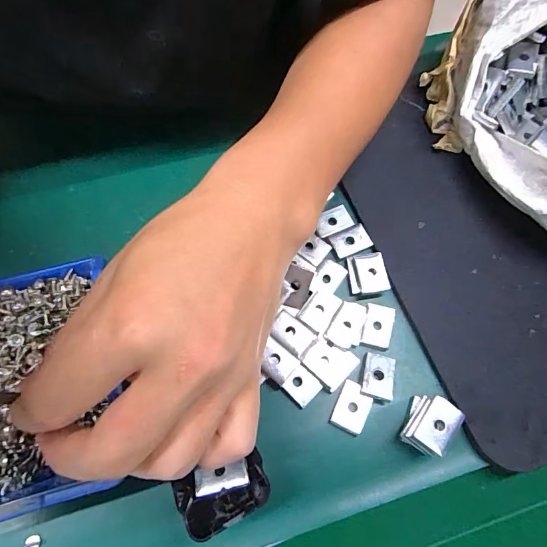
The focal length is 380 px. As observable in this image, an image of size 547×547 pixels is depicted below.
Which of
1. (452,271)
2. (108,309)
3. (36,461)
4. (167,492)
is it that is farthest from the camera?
(452,271)

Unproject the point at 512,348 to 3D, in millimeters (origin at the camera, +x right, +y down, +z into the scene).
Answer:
(159, 50, 243)

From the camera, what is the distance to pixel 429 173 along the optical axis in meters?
0.297

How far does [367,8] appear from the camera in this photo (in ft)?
0.727

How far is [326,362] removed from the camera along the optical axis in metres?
0.237

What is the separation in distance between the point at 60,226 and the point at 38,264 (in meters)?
0.032

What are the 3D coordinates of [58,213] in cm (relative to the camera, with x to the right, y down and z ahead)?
(-15.7, -4.3, 28.4)

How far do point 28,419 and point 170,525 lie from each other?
0.130 m

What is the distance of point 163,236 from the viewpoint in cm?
14.3

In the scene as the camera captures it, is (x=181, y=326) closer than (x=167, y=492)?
Yes

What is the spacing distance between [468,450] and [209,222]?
0.661 feet

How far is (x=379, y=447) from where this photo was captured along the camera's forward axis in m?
0.225

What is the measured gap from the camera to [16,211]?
283 mm

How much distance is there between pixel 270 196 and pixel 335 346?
11.7cm

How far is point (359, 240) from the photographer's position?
0.272m

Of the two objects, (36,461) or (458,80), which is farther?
(458,80)

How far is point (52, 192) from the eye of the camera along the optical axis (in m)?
0.288

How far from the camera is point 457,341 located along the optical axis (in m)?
0.247

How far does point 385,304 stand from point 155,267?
176mm

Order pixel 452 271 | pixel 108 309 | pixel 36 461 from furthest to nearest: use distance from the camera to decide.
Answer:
pixel 452 271
pixel 36 461
pixel 108 309

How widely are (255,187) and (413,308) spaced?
148 mm

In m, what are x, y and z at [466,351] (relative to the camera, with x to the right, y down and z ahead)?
(0.128, 0.052, 0.244)

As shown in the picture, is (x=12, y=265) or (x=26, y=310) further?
(x=12, y=265)
